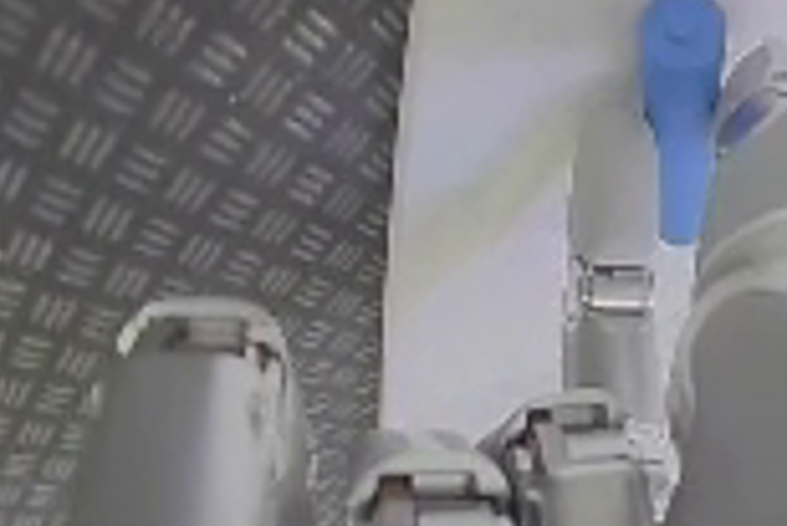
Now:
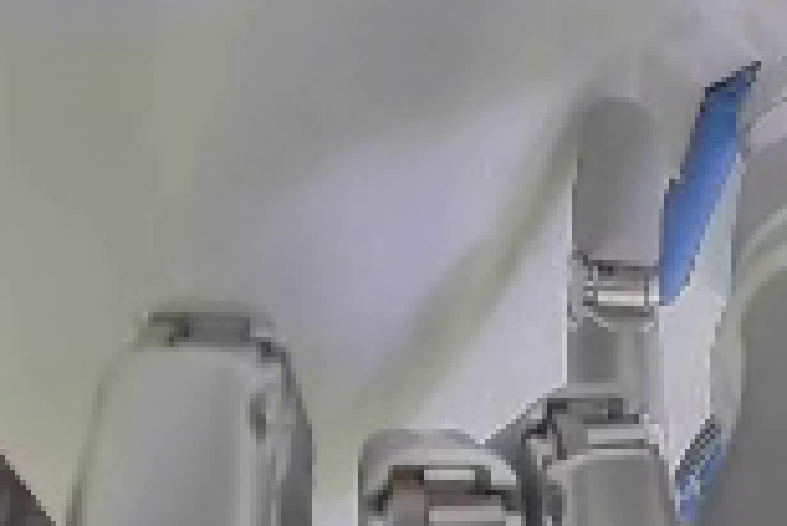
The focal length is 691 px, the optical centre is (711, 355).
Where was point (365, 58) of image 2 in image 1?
out of view
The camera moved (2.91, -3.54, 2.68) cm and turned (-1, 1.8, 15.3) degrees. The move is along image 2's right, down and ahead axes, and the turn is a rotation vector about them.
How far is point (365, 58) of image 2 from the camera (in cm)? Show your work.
Match in image 1: out of view, so can't triangulate
Depth ≈ 7.4 cm
